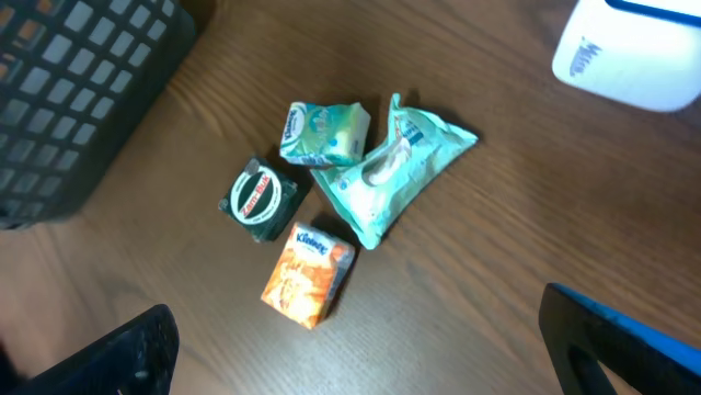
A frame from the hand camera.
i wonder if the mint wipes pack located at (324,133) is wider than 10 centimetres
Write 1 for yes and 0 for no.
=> 0
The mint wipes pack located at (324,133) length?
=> 7.2 centimetres
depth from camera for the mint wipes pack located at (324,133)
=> 30.7 centimetres
